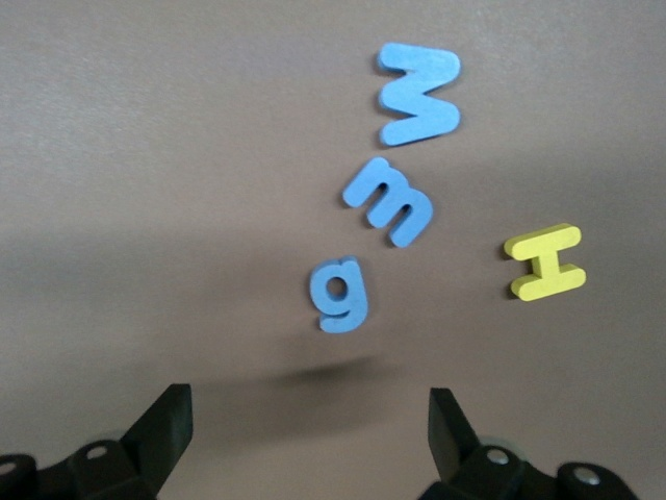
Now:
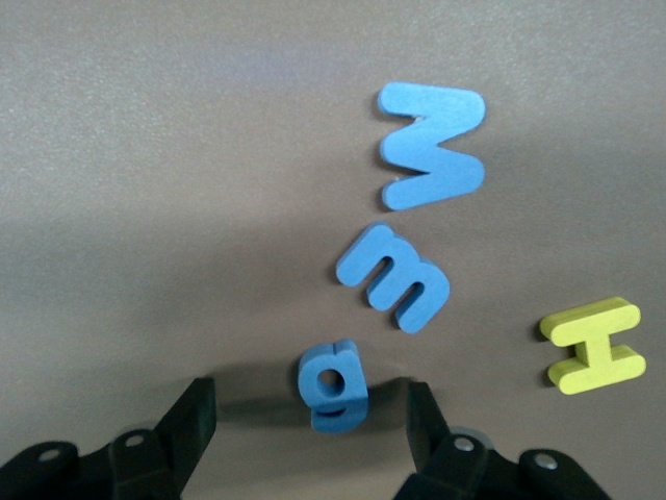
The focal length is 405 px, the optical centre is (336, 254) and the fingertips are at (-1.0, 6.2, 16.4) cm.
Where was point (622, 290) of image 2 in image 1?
[567, 216]
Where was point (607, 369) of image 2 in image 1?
[556, 280]
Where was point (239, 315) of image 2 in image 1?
[263, 234]
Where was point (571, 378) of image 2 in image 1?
[528, 287]
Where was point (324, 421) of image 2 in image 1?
[331, 321]
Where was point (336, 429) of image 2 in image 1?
[342, 328]
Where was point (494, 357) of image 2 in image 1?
[468, 273]
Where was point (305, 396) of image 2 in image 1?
[316, 301]
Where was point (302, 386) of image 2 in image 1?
[313, 293]
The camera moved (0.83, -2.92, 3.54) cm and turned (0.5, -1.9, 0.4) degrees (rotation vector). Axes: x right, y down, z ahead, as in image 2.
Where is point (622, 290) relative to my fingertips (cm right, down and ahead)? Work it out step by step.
Same point in image 1: (567, 216)
Lens distortion: small
Corrected for the turn = (567, 216) rotated by (-0.5, 1.9, -0.4) degrees = (585, 217)
Disparity in y = 217 - 290 = -73 px
Pixels from centre = 217 - 254 = -37 px
Depth = (focal length * move down - pixels from centre * move ahead) / disparity = (405 * (-2.92) - (-37) * 3.54) / (-73) = (-1182.6 - (-130.98)) / (-73) = -1051.62 / (-73) = 14.4 cm
Right of the camera = (x - centre x) * depth / focal length = (622 - 336) * 14.4 / 405 = 10.2 cm
Down from the camera = (y - centre y) * depth / focal length = (290 - 254) * 14.4 / 405 = 1.3 cm
Offset = (right, down, depth) - fingertips = (10.2, 1.3, 14.4) - (-1.0, 6.2, 16.4) = (11.2, -4.9, -2.0) cm
Is that point where the fingertips would close? no
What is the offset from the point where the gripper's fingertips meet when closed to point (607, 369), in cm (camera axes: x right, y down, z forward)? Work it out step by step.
Same point in image 1: (556, 280)
Lens distortion: small
Corrected for the turn = (556, 280) rotated by (-0.5, 1.9, -0.4) degrees = (574, 282)
Disparity in y = 282 - 369 = -87 px
Pixels from centre = 282 - 254 = 28 px
Depth = (focal length * move down - pixels from centre * move ahead) / disparity = (405 * (-2.92) - 28 * 3.54) / (-87) = (-1182.6 - 99.12) / (-87) = -1281.72 / (-87) = 14.7 cm
Right of the camera: about 10.0 cm
Down from the camera: about 4.2 cm
Offset = (right, down, depth) - fingertips = (10.0, 4.2, 14.7) - (-1.0, 6.2, 16.4) = (11.0, -2.0, -1.7) cm
Is that point where the fingertips would close? no
